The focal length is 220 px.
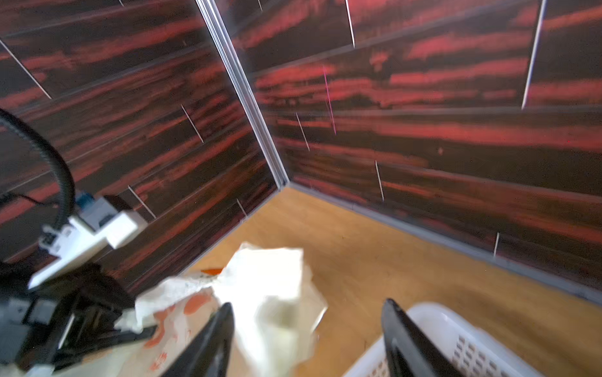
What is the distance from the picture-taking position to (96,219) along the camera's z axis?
225mm

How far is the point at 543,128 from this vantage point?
25.8cm

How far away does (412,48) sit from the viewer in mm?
311

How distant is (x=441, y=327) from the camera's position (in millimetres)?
271

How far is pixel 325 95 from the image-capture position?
0.48 meters

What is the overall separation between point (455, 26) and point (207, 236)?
0.81 meters

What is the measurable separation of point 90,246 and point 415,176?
49.8 cm

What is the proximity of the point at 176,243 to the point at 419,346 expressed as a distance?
793 mm

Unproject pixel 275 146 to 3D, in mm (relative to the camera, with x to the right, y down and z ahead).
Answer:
(-93, -146, 817)

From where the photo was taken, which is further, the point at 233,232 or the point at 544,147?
the point at 233,232

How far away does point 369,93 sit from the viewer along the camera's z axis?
1.314 feet

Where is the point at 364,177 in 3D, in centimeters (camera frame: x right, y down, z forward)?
(16.3, -2.5, 55.1)

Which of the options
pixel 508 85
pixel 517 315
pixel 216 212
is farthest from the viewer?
pixel 216 212

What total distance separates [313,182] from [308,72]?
35.6 cm

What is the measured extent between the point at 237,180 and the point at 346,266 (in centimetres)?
50.0

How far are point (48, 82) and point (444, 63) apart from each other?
76.4 centimetres

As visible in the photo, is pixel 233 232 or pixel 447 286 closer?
pixel 447 286

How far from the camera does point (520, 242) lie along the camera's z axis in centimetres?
35.9

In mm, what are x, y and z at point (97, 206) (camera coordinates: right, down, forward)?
(-208, 17, 227)

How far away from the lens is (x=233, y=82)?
71.6 cm

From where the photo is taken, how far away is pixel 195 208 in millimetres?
728

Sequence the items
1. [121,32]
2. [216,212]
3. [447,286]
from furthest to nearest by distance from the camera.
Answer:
1. [216,212]
2. [121,32]
3. [447,286]

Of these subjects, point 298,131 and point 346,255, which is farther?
point 298,131
